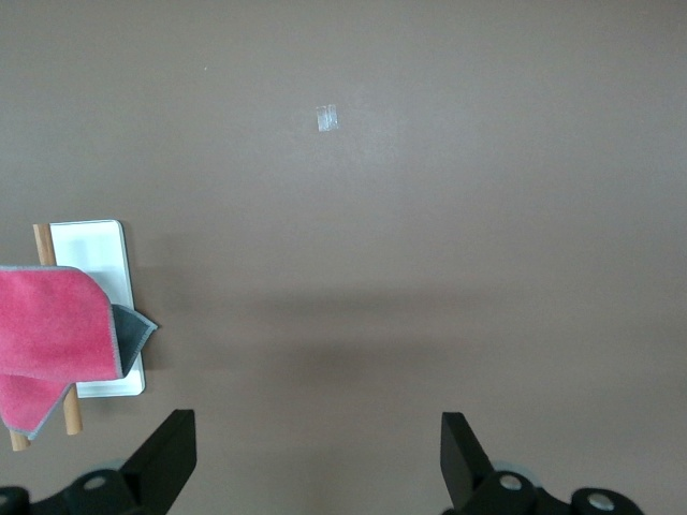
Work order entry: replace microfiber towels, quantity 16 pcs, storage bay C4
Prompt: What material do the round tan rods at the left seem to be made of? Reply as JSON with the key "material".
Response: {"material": "wood"}

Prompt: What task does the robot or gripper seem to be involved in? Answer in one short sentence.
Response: It seems to be handling or hanging cloths on a small rack.

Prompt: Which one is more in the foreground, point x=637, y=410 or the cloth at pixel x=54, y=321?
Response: The cloth at pixel x=54, y=321.

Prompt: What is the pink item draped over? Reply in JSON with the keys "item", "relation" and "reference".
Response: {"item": "pink cloth", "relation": "draped over", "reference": "wooden rods"}

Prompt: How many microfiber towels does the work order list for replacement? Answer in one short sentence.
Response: The work order lists 16 pcs.

